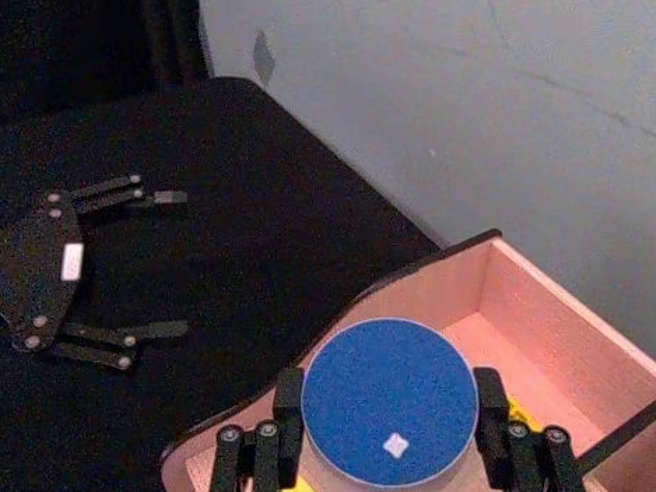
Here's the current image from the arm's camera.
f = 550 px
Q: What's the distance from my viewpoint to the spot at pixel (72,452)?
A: roughly 35.3 centimeters
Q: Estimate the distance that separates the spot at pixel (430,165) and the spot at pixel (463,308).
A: roughly 19.5 centimeters
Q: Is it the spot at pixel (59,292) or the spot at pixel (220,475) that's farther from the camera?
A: the spot at pixel (59,292)
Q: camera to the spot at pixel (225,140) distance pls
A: roughly 63.9 centimeters
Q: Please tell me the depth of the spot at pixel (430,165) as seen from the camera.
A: roughly 46.8 centimeters
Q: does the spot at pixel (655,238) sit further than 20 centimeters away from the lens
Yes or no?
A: yes
